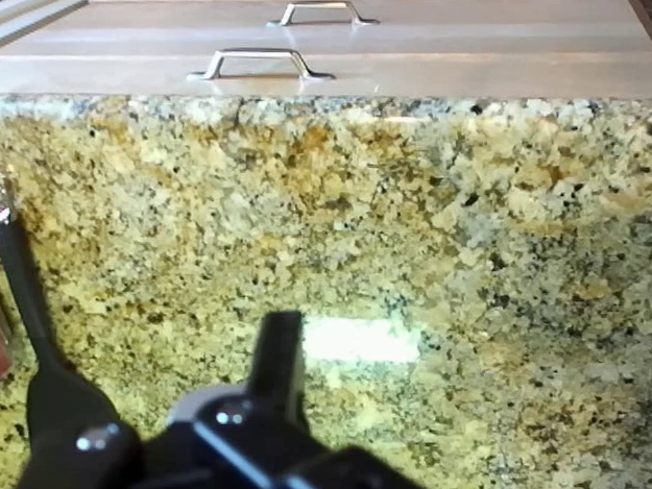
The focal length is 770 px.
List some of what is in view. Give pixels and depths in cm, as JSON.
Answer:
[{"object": "spatula", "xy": [38, 310], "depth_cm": 66.3}, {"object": "granite counter", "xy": [375, 215], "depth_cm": 56.8}]

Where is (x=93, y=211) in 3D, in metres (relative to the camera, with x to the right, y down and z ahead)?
(-0.183, -0.026, 0.618)

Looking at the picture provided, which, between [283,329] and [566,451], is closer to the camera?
[283,329]

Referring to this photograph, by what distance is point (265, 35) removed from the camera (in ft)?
2.690

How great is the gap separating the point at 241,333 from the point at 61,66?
0.299m

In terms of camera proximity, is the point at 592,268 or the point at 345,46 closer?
the point at 592,268

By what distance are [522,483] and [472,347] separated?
0.500 feet

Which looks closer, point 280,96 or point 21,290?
point 280,96

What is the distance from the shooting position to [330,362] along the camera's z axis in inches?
25.32

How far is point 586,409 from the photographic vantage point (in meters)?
0.612

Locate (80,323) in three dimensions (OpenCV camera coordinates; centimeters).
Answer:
(-21.2, 7.0, 67.7)

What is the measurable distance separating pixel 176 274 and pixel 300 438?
1.755 feet

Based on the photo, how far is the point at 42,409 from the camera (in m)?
0.728

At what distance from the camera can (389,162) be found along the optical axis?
1.792 feet

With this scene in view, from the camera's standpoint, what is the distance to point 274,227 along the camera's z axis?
59.2 cm

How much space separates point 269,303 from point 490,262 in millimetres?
183

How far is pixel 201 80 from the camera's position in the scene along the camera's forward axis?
2.103 ft

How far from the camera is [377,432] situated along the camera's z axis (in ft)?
2.198
